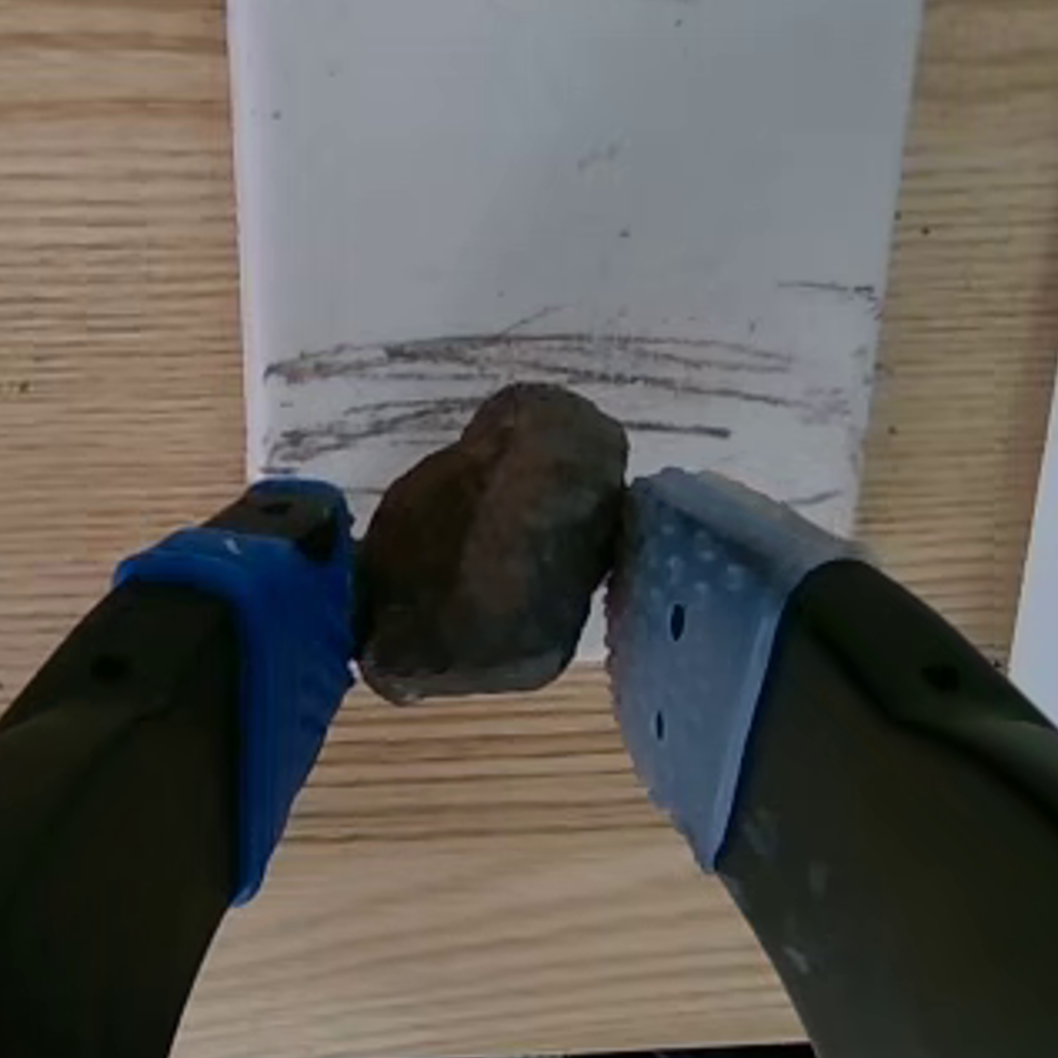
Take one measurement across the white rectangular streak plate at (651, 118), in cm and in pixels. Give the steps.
Actual size ≈ 5.9 cm
Edge pixels: (238, 118), (902, 118)
Apparent size = 902 - 238 = 664 px
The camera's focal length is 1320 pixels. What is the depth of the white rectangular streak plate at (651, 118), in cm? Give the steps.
Depth = focal length * actual size / apparent size = 1320 * 5.9 / 664 = 11.7 cm
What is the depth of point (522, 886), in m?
0.16
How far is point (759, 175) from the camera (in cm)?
11.7
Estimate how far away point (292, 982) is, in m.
0.17
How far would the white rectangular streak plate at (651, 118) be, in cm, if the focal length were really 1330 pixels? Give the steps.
Depth = focal length * actual size / apparent size = 1330 * 5.9 / 664 = 11.8 cm
